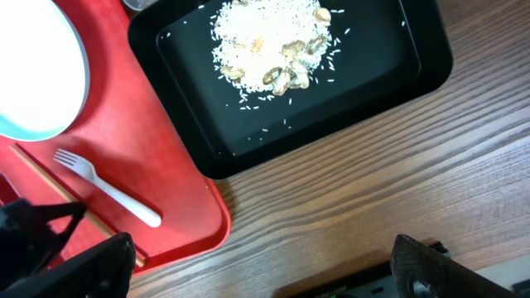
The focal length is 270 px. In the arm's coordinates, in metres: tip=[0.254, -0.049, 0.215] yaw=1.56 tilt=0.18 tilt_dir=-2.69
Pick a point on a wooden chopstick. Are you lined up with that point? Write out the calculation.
Wooden chopstick: at (91, 216)
Spot straight below the gripper: (279, 127)
Offset right in the image ~ -0.260 m
Offset up in the image ~ -0.133 m
Image right, in the arm's axes = (cos(yaw), sin(yaw)) = (cos(1.56), sin(1.56)) = (0.011, 1.000)
Image up, in the arm's axes = (-sin(yaw), cos(yaw)) = (-1.000, 0.011)
Move = offset right * image right + offset up * image up = -0.260 * (0.011, 1.000) + (-0.133) * (-1.000, 0.011) = (0.130, -0.261) m
Target = tip + move = (0.254, -0.049) + (0.130, -0.261) = (0.384, -0.310) m
Length of the move = sqrt(0.130**2 + (-0.261)**2) = 0.292 m
Lined up (within 0.02 m)? 0.292 >= 0.02, so no
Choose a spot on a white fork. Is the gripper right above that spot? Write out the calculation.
White fork: at (65, 157)
Spot straight below the gripper: (279, 127)
Offset right in the image ~ -0.281 m
Offset up in the image ~ -0.047 m
Image right, in the arm's axes = (cos(yaw), sin(yaw)) = (cos(1.56), sin(1.56)) = (0.011, 1.000)
Image up, in the arm's axes = (-sin(yaw), cos(yaw)) = (-1.000, 0.011)
Move = offset right * image right + offset up * image up = -0.281 * (0.011, 1.000) + (-0.047) * (-1.000, 0.011) = (0.044, -0.282) m
Target = tip + move = (0.254, -0.049) + (0.044, -0.282) = (0.298, -0.331) m
Length of the move = sqrt(0.044**2 + (-0.282)**2) = 0.285 m
Lined up (within 0.02 m)? 0.285 >= 0.02, so no
